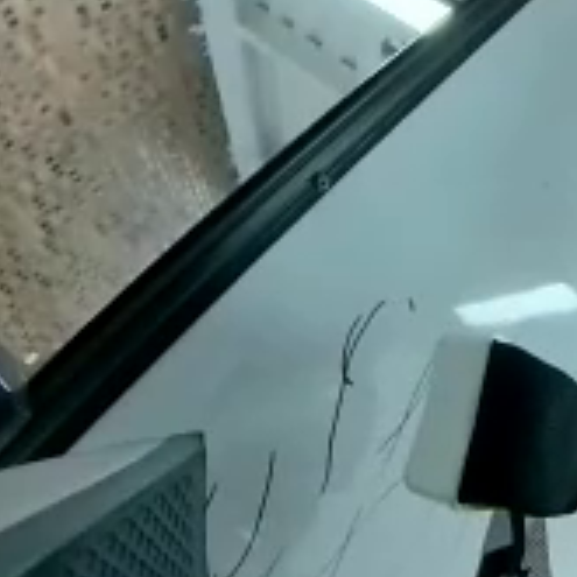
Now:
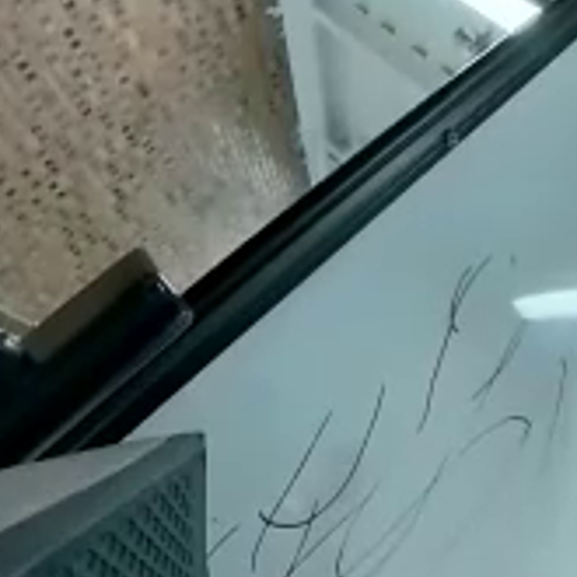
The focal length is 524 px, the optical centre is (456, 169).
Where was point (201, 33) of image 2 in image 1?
[122, 55]
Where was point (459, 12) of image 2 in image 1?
[385, 22]
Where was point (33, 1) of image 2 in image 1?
out of view
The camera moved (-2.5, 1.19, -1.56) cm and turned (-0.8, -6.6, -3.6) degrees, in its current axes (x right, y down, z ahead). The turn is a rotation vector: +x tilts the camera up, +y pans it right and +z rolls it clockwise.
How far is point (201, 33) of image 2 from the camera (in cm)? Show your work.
Same point in image 1: (122, 55)
Lens distortion: too large to triangulate
Estimated depth ≈ 259.4 cm
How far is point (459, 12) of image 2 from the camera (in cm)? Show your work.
Same point in image 1: (385, 22)
Lens distortion: small
Corrected for the turn = (385, 22) rotated by (0.8, 6.6, 3.6) degrees = (455, 13)
Shift in x = 455 - 459 = -4 px, too small to triangulate
Estimated depth ≈ 262.5 cm
